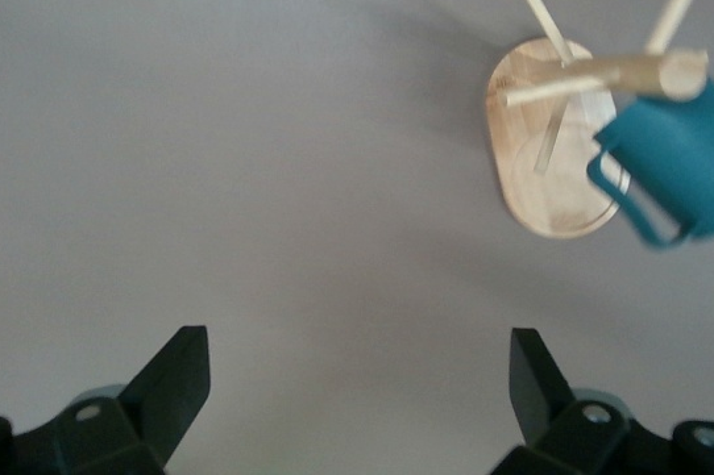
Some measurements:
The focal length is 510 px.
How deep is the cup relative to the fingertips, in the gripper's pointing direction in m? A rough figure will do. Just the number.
0.15

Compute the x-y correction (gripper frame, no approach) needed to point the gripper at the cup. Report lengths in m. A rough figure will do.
0.19 right and 0.05 up

